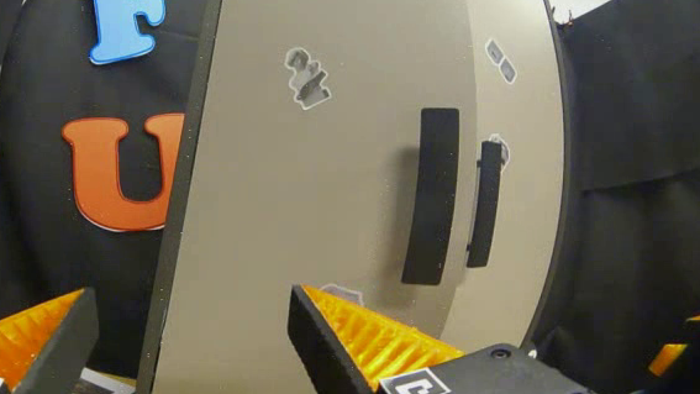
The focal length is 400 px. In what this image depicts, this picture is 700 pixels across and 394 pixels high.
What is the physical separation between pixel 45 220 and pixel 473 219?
0.809m

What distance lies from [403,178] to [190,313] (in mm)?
222

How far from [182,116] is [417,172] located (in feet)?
2.164

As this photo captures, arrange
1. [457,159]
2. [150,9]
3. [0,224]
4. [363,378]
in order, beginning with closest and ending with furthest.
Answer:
[363,378] < [457,159] < [0,224] < [150,9]

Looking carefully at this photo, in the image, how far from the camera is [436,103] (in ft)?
1.093

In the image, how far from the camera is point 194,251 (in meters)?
0.316

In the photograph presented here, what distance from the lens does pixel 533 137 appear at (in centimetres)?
46.3

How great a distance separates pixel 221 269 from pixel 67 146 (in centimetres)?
63.1

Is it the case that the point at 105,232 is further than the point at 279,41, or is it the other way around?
the point at 105,232

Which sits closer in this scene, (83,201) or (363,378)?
(363,378)

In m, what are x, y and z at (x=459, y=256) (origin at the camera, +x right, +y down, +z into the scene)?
(0.093, 0.057, 0.316)

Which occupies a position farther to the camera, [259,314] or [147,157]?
[147,157]

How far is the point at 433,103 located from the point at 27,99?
839 millimetres

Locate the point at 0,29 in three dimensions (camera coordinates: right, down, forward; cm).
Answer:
(-76.5, -41.5, 54.6)

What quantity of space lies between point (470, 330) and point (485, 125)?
258mm

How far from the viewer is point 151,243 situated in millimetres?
761

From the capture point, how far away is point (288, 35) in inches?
13.08

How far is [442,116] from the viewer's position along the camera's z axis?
0.321m

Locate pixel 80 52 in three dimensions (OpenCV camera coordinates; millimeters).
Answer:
(-602, -369, 687)

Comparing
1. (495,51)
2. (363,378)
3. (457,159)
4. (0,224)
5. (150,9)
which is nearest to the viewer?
(363,378)

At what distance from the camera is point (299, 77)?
1.089ft

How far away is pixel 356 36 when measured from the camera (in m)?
0.337

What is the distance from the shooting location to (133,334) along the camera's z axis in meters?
0.749
